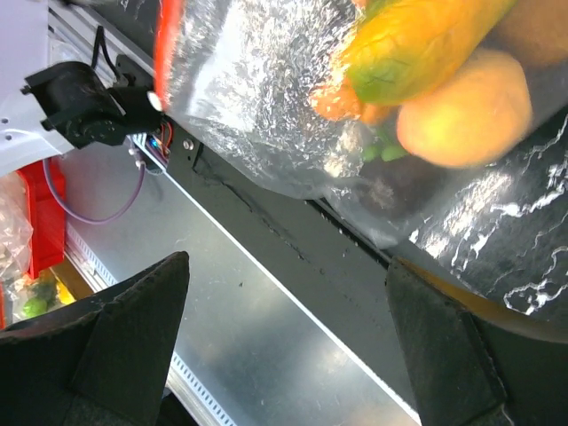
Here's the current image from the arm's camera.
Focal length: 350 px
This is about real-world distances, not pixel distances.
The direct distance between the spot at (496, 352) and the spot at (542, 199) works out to 258mm.
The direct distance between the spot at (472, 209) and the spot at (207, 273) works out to 387mm.
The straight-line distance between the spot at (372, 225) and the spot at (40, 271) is 809mm.
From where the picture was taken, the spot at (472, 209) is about 301mm away.
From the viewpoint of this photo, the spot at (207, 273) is 542mm away.
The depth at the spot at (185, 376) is 681mm.
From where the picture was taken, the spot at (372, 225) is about 363mm away.
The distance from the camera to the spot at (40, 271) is 805mm.
